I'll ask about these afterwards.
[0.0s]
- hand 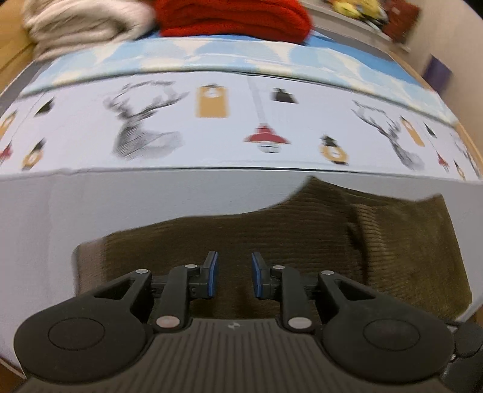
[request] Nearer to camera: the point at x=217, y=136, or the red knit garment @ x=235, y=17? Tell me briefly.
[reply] The point at x=217, y=136 is the nearer one.
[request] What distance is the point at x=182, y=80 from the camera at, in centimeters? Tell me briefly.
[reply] Maybe 46.5 centimetres.
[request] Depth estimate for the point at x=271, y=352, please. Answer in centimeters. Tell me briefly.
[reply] The depth is 4.8 centimetres.
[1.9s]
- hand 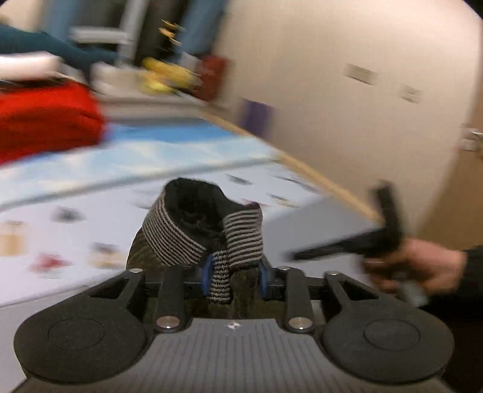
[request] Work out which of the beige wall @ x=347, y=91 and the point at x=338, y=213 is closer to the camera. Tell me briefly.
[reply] Pretty sure it's the point at x=338, y=213.
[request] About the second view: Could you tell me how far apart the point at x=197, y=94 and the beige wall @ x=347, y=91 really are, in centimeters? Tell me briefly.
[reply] I'd say 107.8 centimetres.
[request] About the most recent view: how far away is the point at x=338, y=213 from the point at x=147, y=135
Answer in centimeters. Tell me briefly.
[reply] Close to 95.0 centimetres.
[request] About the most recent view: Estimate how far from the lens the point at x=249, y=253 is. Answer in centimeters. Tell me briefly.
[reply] Looks like 11.9 centimetres.
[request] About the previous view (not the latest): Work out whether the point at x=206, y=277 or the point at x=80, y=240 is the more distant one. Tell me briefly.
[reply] It's the point at x=80, y=240.
